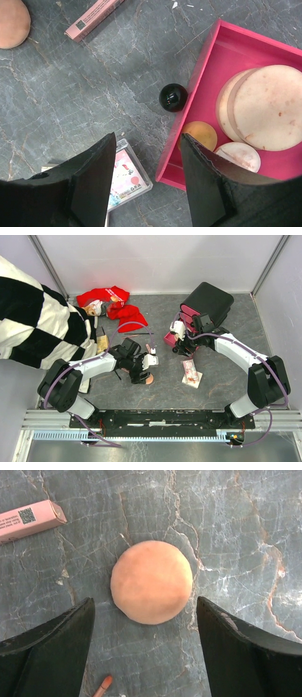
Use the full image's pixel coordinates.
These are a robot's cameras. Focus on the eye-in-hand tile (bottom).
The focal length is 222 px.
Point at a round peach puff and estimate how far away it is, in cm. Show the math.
Position in the image: (151, 581)
Edges: (151, 541), (151, 624)
Apparent size = 624 - 541 = 83 px
Physical size: about 6.0 cm
Distance = focal length * physical size / apparent size = 222 * 6.0 / 83 = 16.0 cm
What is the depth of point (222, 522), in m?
0.162
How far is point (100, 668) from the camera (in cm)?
17.4
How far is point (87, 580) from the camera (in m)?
0.161
